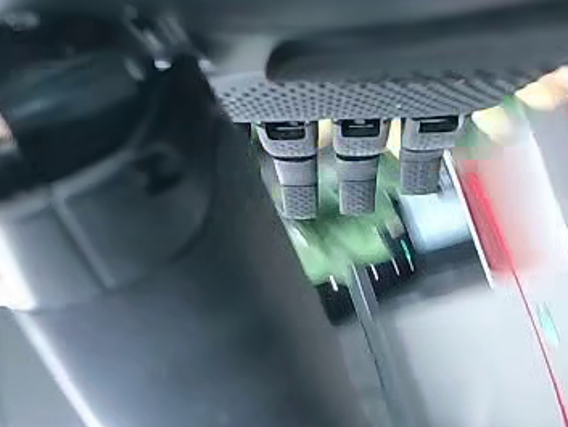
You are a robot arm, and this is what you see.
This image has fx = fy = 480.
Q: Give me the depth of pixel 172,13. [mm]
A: Its depth is about 55 mm.
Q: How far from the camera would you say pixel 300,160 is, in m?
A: Roughly 0.152 m.
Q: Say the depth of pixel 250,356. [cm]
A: Looks like 6.8 cm.
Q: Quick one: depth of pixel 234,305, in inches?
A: About 2.6 in.
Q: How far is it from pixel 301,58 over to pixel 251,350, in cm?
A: roughly 4.0 cm
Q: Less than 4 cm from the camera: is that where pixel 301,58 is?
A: no
